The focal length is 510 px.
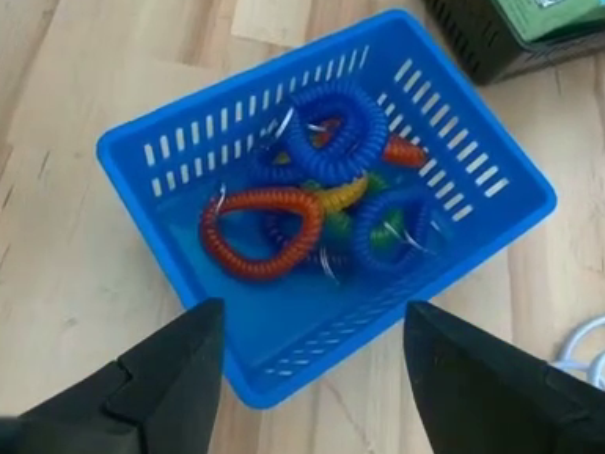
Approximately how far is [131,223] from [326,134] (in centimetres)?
9.8

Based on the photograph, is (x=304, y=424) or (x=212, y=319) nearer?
(x=212, y=319)

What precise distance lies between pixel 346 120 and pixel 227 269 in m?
0.08

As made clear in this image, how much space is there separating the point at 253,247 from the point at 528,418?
0.595 feet

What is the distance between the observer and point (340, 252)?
0.23 metres

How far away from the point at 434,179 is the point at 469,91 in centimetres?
4.9

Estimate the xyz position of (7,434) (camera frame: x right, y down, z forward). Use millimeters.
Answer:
(-20, 14, 33)

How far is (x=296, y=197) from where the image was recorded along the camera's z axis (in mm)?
216

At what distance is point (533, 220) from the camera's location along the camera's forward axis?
208mm

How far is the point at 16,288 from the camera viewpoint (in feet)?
0.69

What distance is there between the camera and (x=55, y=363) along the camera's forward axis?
0.670 feet

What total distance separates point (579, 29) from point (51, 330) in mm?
284

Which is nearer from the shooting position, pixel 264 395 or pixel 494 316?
pixel 264 395

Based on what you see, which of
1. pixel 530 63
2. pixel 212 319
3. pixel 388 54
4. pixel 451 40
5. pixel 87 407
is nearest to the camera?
pixel 87 407

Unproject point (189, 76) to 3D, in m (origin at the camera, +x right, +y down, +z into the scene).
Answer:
(-0.060, -0.080, 0.267)

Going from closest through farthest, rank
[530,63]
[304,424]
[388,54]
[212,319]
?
[212,319], [304,424], [388,54], [530,63]

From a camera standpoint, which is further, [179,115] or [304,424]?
[304,424]

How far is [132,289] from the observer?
0.22 metres

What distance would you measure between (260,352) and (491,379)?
15.9 centimetres

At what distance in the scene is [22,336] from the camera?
0.20 m

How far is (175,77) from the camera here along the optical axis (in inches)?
10.41

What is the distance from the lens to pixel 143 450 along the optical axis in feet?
0.19

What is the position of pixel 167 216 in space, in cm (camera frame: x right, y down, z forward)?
(-6.3, -0.5, 23.5)
